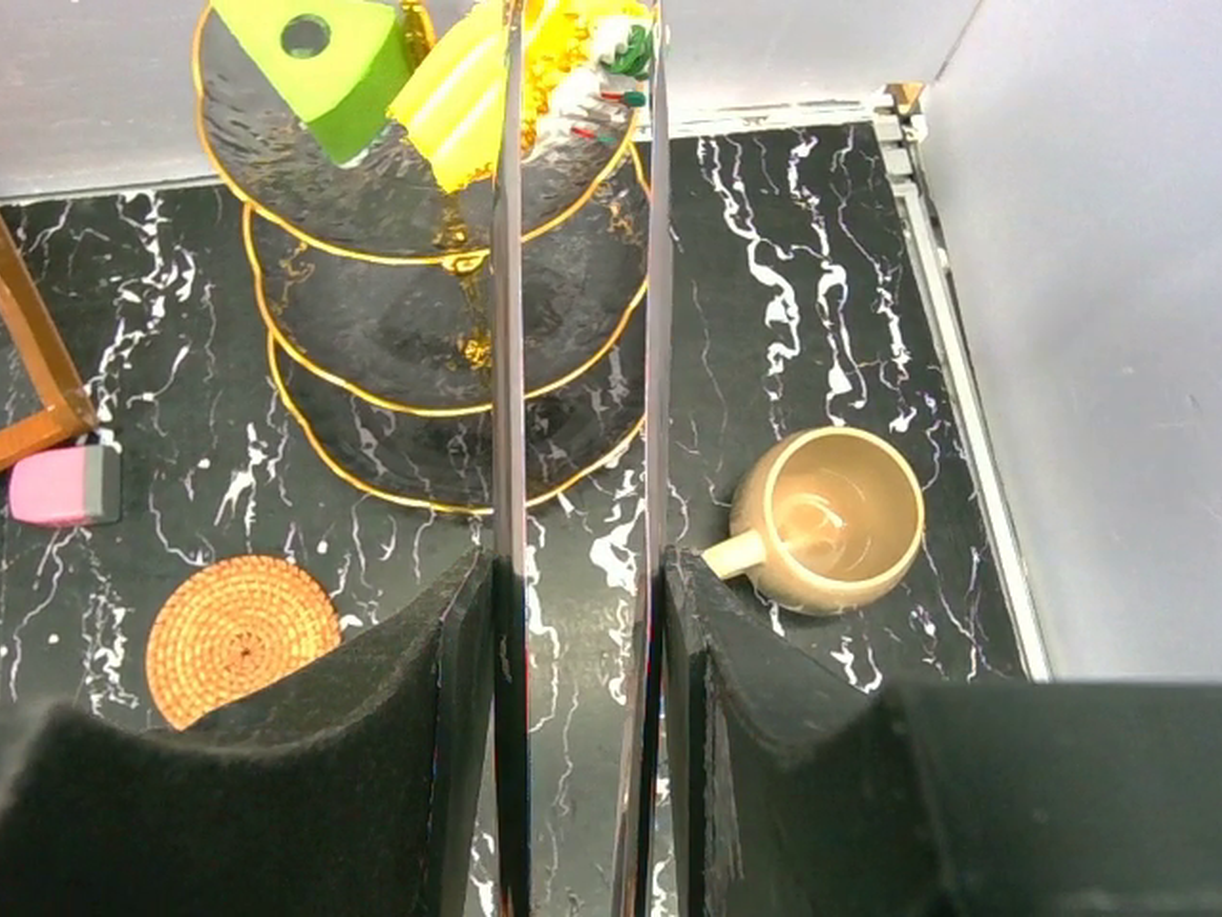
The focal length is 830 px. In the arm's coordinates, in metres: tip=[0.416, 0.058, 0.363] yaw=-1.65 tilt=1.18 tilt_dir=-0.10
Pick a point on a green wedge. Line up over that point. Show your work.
Green wedge: at (317, 48)
Spot straight below the gripper: (578, 680)
Error right in the image ≈ -0.086 m
Error up in the image ≈ 0.188 m
Image right, in the arm's axes = (cos(yaw), sin(yaw)) = (cos(-1.65), sin(-1.65)) = (-0.079, -0.997)
Image up, in the arm's axes = (-sin(yaw), cos(yaw)) = (0.997, -0.079)
Move = error right · image right + error up · image up = -0.086 · (-0.079, -0.997) + 0.188 · (0.997, -0.079) = (0.194, 0.071) m
New position = tip + move = (0.416, 0.058) + (0.194, 0.071) = (0.610, 0.129) m
Length of the move = √(0.194² + 0.071²) = 0.207 m
Lined up before moving (within 0.02 m)? 0.207 ≥ 0.02, so no
